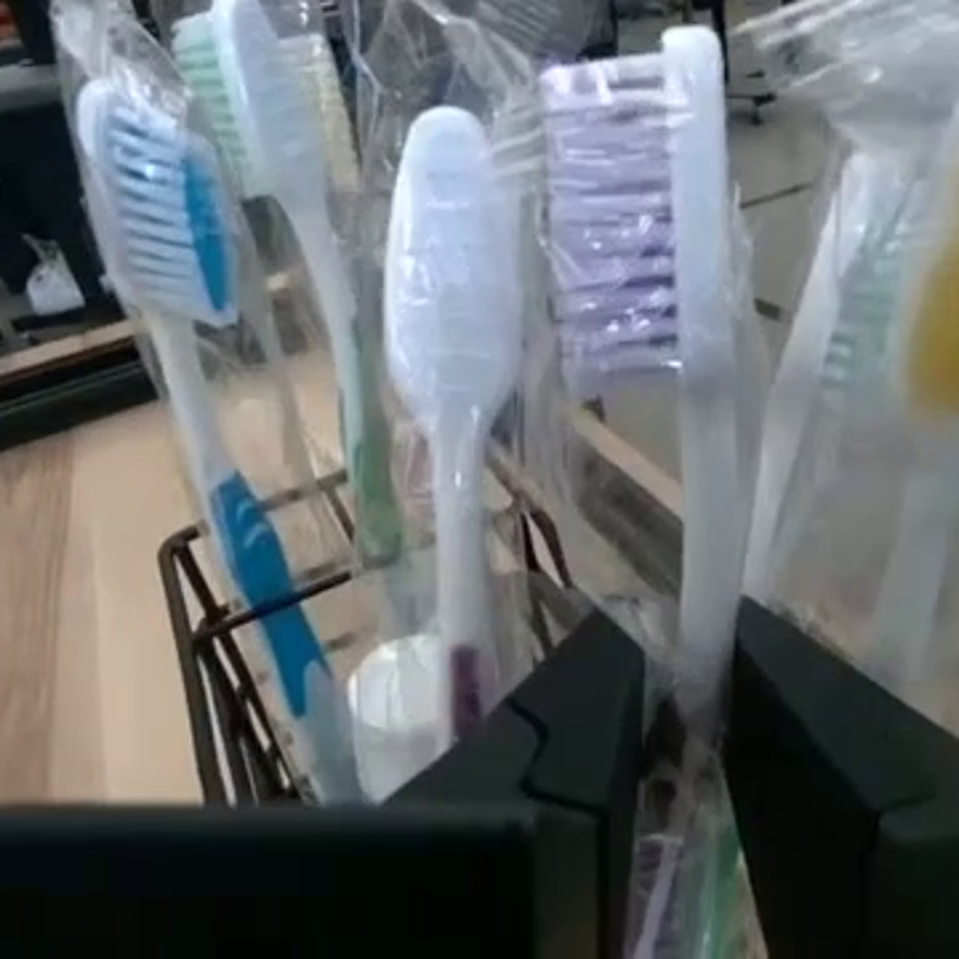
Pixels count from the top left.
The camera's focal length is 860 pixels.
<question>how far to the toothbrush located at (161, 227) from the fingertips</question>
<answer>It measures 8.7 cm.</answer>
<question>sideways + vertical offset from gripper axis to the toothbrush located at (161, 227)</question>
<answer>Move 6.9 cm to the left and 4.7 cm up.</answer>
